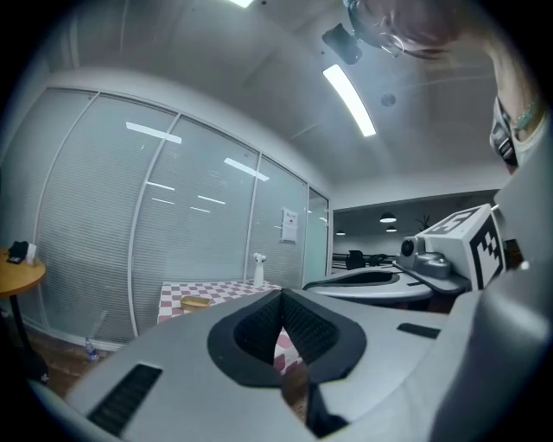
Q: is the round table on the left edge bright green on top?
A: no, the round table's top is a yellowish wood colour.
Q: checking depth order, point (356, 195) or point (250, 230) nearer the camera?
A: Point (250, 230).
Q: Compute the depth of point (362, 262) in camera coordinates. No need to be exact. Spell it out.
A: Two hundred eight centimetres.
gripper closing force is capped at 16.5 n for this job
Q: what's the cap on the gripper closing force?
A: 16.5 n
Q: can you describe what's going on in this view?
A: it's a wide fisheye view of an indoor room, with a gripper's dark textured jaws in front and a table with a checked cover behind them. frosted glass panels run along the left, and another gripper-like device with a black and white marker block is on the right. part of a person's arm shows at the top right.
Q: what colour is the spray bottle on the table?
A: the spray bottle is white.
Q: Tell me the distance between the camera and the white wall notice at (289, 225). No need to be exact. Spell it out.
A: One hundred eighty-eight centimetres.
